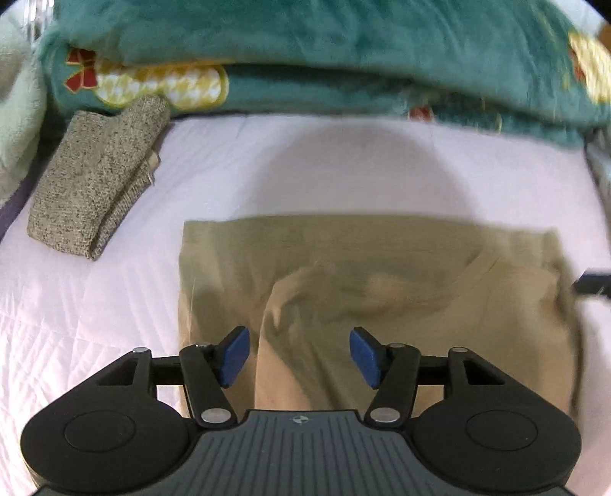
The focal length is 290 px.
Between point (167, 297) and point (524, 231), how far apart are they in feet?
1.32

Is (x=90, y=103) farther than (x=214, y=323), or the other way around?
(x=90, y=103)

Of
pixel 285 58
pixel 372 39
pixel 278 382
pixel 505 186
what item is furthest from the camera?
pixel 505 186

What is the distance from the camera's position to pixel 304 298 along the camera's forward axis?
0.773 feet

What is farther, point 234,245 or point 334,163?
point 334,163

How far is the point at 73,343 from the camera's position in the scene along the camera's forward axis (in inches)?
8.48

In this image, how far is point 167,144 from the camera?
0.32 meters

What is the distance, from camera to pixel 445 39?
22.9 centimetres

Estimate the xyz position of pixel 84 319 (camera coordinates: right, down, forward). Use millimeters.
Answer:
(-219, 56, 226)

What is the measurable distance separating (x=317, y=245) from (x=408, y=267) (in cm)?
8.6

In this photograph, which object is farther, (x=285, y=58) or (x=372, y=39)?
(x=285, y=58)

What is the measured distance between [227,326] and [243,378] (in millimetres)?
43

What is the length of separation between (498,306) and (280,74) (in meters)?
0.36

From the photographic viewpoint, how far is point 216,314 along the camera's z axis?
0.22 meters

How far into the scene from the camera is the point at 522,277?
0.815 ft

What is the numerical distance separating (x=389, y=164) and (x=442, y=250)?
120 mm

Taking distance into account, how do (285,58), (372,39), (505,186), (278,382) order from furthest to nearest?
(505,186) > (285,58) > (372,39) > (278,382)

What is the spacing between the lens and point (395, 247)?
26.2 cm

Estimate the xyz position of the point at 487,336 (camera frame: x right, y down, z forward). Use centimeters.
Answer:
(17.5, 6.8, 22.4)

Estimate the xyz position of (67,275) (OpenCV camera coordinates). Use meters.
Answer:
(-0.262, 0.012, 0.243)

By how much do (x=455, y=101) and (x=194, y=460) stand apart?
1.565 feet

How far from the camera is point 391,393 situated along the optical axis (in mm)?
70

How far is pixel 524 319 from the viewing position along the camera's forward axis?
0.23 meters
